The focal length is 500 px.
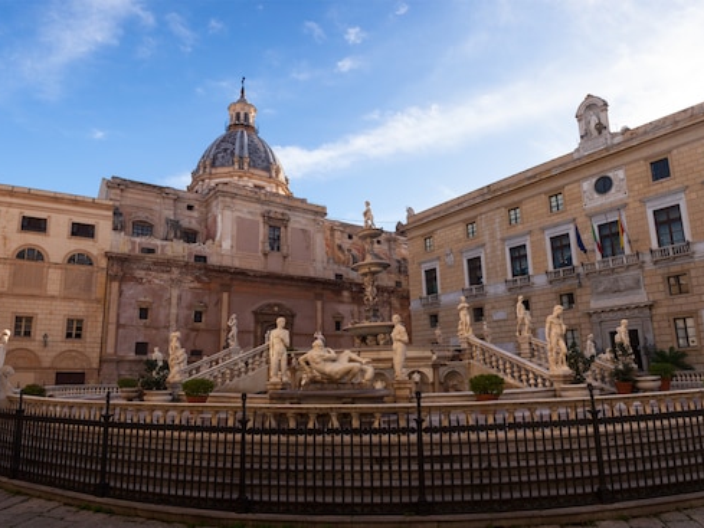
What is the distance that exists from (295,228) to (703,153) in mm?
28914

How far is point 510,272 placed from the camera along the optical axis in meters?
29.4

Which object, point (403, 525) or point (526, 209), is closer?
point (403, 525)

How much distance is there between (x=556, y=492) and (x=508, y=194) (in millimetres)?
25530

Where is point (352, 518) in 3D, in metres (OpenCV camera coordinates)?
(0.01, 3.07, 6.08)

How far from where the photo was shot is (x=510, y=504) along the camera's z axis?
6.23 meters

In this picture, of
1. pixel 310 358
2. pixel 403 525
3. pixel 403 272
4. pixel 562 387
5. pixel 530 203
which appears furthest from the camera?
pixel 403 272

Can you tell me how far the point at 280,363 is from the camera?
15773mm

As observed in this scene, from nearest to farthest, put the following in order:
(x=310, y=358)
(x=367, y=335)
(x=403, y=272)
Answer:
1. (x=310, y=358)
2. (x=367, y=335)
3. (x=403, y=272)

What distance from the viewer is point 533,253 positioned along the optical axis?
28369mm

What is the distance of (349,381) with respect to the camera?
10.8m

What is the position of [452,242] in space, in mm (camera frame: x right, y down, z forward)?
(6783, -1449, 33397)

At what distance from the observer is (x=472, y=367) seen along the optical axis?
18.3 metres

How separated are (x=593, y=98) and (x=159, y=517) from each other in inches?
1108

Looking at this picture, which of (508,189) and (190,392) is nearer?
(190,392)

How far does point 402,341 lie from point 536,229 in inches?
716

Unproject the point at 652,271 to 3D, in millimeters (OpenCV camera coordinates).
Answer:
(14234, 340, 22912)

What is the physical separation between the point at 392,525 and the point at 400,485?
0.46m

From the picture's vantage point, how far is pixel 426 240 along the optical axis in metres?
35.6

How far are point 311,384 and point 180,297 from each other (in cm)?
2653

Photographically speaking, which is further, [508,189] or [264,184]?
[264,184]

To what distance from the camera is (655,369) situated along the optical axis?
16144mm

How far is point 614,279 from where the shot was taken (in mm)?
24170
